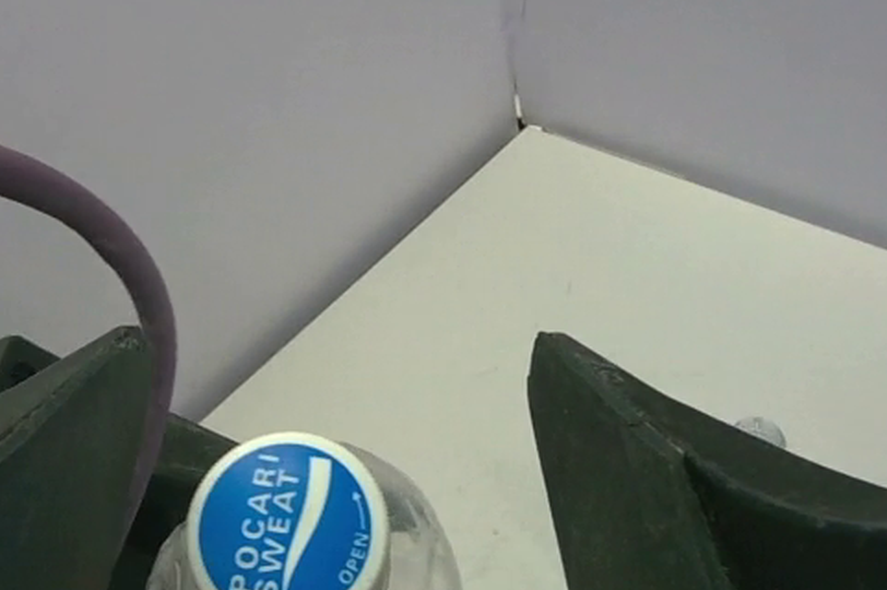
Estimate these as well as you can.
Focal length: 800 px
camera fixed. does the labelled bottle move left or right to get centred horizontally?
right

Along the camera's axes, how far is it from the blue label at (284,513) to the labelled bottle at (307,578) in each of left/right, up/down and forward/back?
right: 0.3cm / down: 0.7cm / back: 0.4cm

